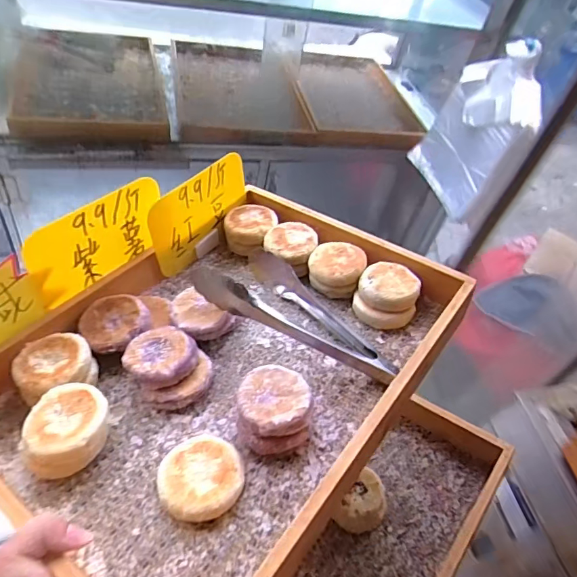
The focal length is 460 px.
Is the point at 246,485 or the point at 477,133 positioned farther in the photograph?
the point at 477,133

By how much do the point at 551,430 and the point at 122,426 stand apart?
588 mm

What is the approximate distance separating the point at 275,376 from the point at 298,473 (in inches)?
2.99

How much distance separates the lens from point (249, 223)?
533 millimetres

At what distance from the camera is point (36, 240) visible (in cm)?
38.5

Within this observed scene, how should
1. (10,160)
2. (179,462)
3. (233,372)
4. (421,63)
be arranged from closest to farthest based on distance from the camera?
(179,462) → (233,372) → (10,160) → (421,63)

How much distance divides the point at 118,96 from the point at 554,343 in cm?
148.4

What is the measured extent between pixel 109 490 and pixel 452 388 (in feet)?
4.599

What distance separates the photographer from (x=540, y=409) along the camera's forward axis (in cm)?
67.9

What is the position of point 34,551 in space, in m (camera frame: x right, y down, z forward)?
(-0.145, 0.150, 0.264)

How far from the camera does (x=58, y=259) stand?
407 millimetres

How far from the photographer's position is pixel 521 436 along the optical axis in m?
0.678

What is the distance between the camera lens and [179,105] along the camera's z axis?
141.3cm

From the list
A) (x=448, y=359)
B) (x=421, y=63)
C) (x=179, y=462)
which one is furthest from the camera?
(x=421, y=63)

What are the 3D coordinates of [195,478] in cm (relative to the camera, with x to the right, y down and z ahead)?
(-6.7, 13.7, 33.4)

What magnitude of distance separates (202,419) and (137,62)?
5.046 feet

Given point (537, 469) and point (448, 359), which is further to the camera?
point (448, 359)

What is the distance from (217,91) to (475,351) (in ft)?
3.728

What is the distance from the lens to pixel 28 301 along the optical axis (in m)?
0.399

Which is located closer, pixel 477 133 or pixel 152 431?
pixel 152 431

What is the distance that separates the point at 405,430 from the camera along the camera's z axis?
0.571 meters

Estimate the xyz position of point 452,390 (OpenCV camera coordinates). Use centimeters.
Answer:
(55.3, 34.3, 156.2)

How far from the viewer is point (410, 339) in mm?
447
